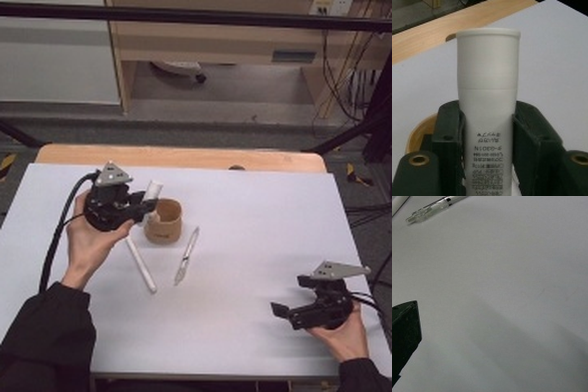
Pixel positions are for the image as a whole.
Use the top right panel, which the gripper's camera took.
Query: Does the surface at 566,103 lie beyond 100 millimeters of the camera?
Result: yes
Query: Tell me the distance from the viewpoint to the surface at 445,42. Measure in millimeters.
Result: 449 millimeters
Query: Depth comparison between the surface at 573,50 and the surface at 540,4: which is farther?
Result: the surface at 540,4
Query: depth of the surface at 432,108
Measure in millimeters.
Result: 314 millimeters
